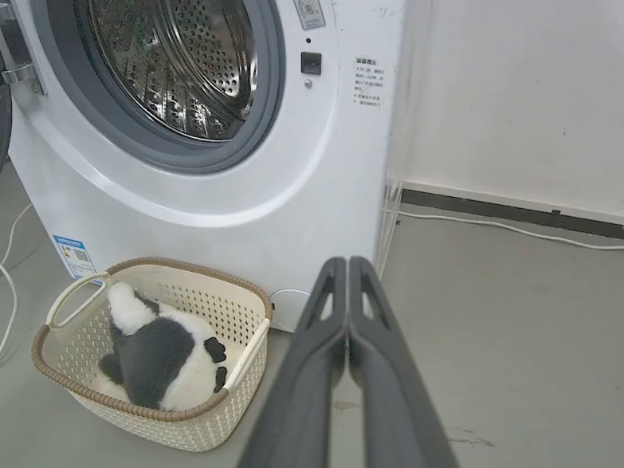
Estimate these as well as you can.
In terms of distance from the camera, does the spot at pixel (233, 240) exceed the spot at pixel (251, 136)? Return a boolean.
True

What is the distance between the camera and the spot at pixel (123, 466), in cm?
55.2 cm.

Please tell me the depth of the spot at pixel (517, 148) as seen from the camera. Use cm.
90.1 cm.

